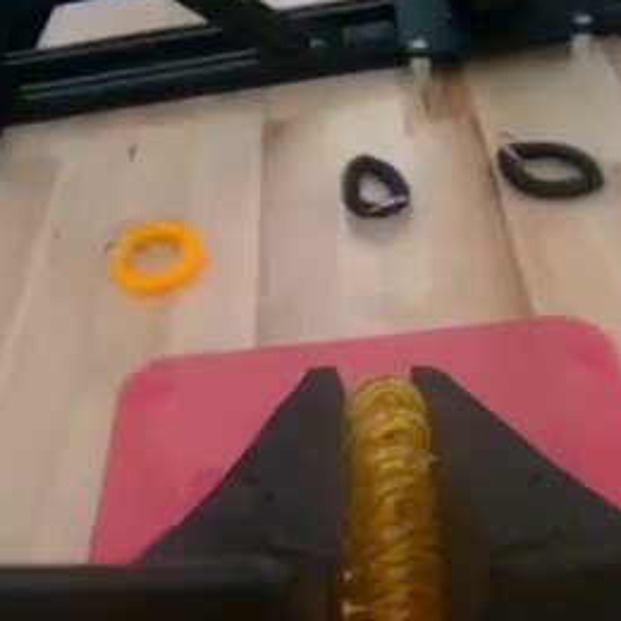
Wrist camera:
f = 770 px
1. If the orange keychain near column 158, row 232 and the black keychain near column 364, row 168 traded places, would the black keychain near column 364, row 168 then be on the left or right of the orange keychain near column 158, row 232 in the photo?
(A) left
(B) right
(A)
2. If the black keychain near column 364, row 168 tows the orange keychain near column 158, row 232 behind it, which way is the pair heading in the image, right or left?
(A) right
(B) left
(A)
